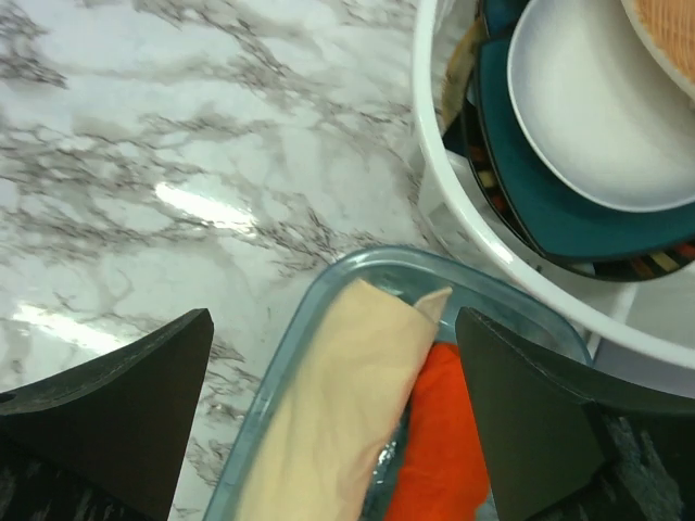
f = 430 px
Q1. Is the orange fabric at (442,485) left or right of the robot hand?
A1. Right

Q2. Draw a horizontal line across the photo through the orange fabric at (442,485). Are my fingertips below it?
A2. No

